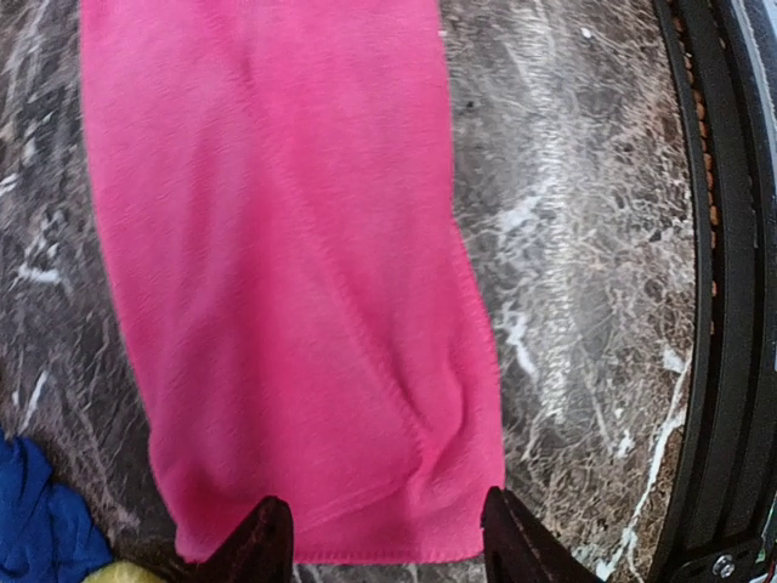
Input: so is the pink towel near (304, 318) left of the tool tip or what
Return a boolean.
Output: True
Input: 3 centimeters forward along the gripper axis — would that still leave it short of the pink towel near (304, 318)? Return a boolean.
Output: True
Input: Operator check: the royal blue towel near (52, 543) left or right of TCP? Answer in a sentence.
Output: In the photo, the royal blue towel near (52, 543) is found to the left of the gripper.
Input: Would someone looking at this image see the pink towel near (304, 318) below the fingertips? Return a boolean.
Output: False.
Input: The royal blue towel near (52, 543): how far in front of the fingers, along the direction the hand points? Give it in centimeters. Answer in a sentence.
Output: The fingertips would come level with the royal blue towel near (52, 543) after a forward move of 2.2 centimeters.
